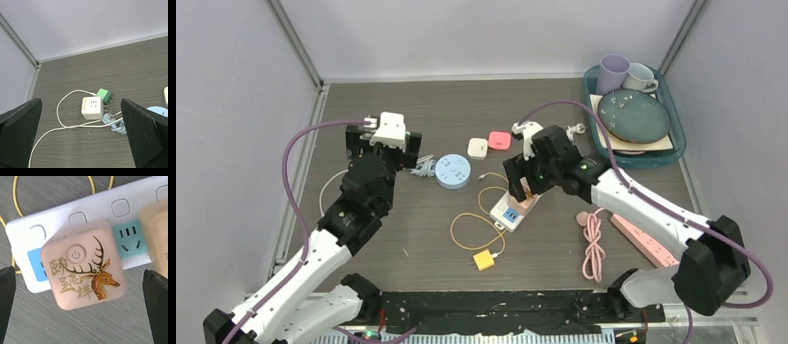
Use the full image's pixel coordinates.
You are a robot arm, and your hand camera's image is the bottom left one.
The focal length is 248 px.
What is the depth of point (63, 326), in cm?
29.2
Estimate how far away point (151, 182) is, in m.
0.223
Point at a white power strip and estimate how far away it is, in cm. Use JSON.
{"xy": [94, 211], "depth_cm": 23.2}
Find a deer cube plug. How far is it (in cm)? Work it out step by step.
Position in the image: (80, 263)
Edge pixels: (47, 275), (119, 256)
Size in pixels = sqrt((119 - 47)^2 + (275 - 256)^2) = 74 px
Real size: about 5.6 cm
Depth = focal length * real size / size in pixels = 248 * 5.6 / 74 = 18.8 cm
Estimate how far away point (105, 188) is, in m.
0.261
